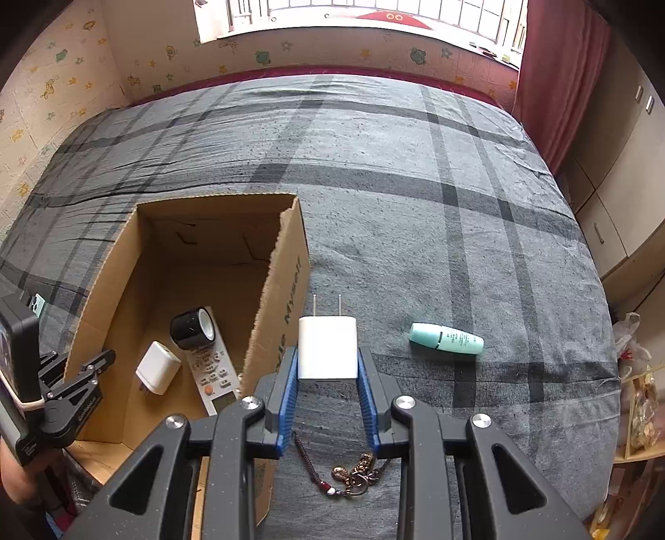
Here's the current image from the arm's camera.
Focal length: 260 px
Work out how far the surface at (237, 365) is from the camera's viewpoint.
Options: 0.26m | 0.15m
0.26m
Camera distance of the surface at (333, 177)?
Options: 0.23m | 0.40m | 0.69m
0.40m
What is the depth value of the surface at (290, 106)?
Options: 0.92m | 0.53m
0.53m
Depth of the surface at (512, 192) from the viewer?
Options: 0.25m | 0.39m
0.39m
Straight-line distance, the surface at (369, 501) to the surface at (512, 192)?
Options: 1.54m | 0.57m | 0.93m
0.57m
